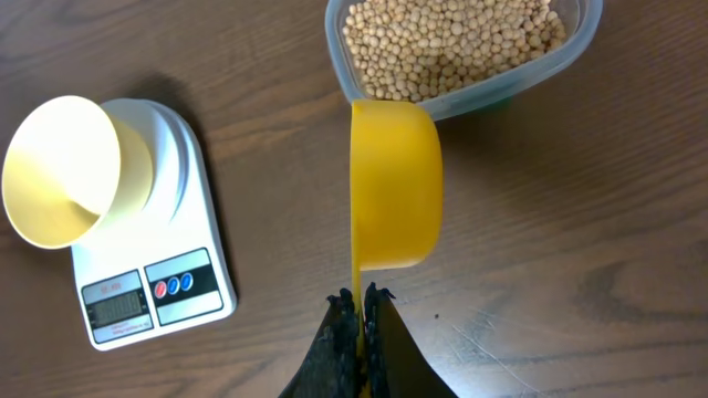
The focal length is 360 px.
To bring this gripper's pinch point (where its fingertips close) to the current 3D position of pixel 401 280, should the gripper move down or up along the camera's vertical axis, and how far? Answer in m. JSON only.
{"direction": "down", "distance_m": 0.030}

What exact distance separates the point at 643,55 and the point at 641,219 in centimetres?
11.8

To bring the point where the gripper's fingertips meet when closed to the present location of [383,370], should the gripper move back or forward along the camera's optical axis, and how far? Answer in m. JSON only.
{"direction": "back", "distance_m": 0.034}

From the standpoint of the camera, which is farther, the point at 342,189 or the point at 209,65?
the point at 209,65

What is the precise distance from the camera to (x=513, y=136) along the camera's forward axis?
0.27 m

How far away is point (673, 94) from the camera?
24.8 centimetres

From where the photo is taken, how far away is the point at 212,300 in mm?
302

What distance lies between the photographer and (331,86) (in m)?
0.32

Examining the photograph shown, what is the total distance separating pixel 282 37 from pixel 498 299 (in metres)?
0.29

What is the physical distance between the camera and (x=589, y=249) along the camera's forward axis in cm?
25.0

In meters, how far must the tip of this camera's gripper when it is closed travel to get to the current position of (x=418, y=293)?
0.19

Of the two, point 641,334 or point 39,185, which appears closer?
point 641,334

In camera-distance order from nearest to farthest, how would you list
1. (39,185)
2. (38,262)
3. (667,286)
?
(667,286) < (39,185) < (38,262)

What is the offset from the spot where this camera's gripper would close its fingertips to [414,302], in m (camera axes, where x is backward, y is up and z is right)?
(-0.181, -0.046, 0.049)

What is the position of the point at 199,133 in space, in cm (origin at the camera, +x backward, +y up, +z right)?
(-34.4, 6.2, -14.5)

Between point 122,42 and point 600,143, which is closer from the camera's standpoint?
point 600,143

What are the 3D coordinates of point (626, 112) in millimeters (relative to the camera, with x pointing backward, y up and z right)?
(-254, 61, 197)

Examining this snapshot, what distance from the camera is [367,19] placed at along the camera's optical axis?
0.830ft

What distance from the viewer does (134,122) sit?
31.2 centimetres

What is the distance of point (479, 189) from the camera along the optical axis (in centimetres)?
27.3

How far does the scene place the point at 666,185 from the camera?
24.2 centimetres

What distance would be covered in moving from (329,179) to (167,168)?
0.14 meters

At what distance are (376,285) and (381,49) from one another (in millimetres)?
178

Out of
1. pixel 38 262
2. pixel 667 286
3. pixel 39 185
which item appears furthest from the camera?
pixel 38 262

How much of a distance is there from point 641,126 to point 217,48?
0.36 m

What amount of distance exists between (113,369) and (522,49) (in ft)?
1.44

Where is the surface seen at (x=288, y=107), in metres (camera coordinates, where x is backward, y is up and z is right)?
(-0.324, 0.081, -0.056)
